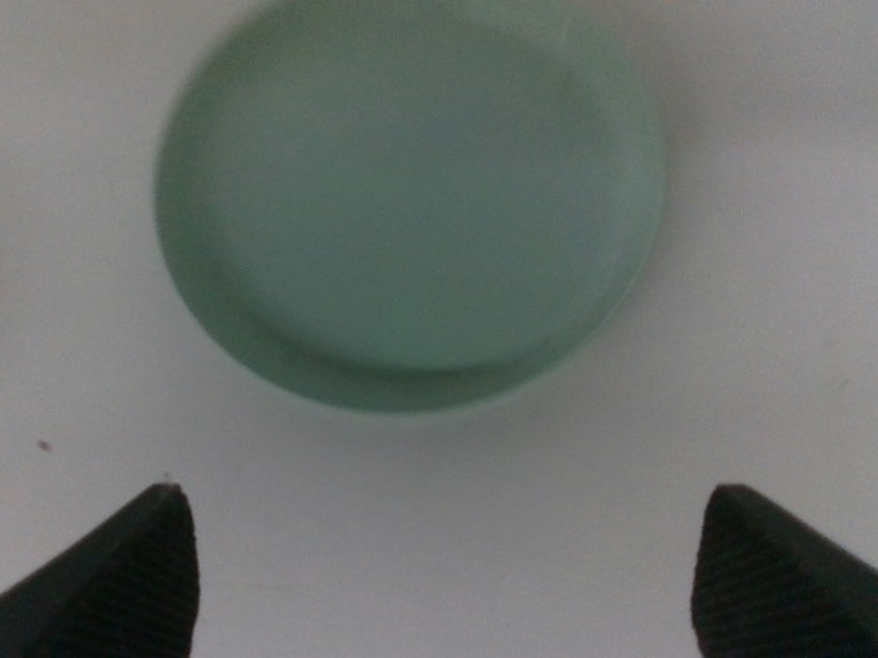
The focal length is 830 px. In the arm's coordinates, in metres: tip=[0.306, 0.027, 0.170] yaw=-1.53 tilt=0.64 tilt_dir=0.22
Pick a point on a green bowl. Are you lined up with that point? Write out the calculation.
Green bowl: at (410, 176)
Where the gripper would land if it went straight down: (486, 554)
Error right in the image ≈ -0.026 m
Error up in the image ≈ 0.143 m
Image right, in the arm's axes = (cos(yaw), sin(yaw)) = (cos(-1.53), sin(-1.53)) = (0.041, -0.999)
Image up, in the arm's axes = (-sin(yaw), cos(yaw)) = (0.999, 0.041)
Move = error right * image right + error up * image up = -0.026 * (0.041, -0.999) + 0.143 * (0.999, 0.041) = (0.142, 0.032) m
Goal = tip + move = (0.306, 0.027) + (0.142, 0.032) = (0.448, 0.059) m
Length of the move = sqrt(0.142^2 + 0.032^2) = 0.146 m
Lined up (within 0.02 m)? 0.146 >= 0.02, so no
